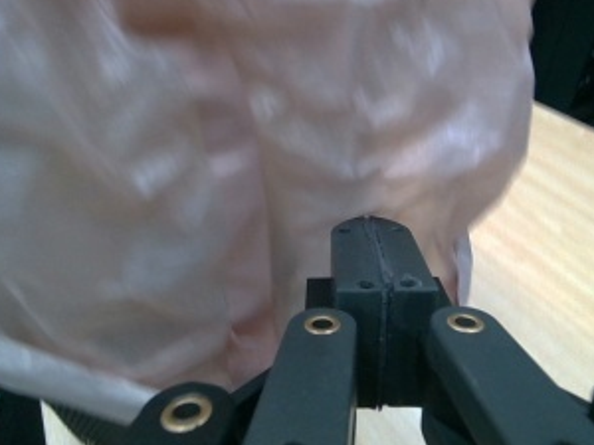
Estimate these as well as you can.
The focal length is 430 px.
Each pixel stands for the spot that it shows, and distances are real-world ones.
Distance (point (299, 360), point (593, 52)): 71.9 inches
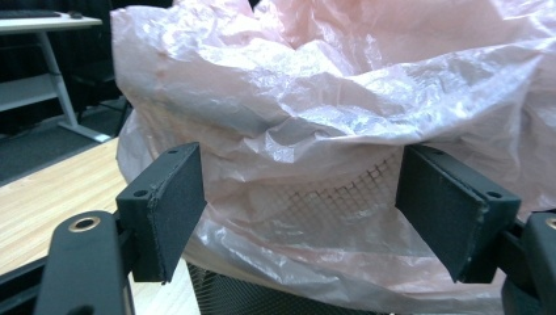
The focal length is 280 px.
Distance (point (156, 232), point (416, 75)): 3.9 inches
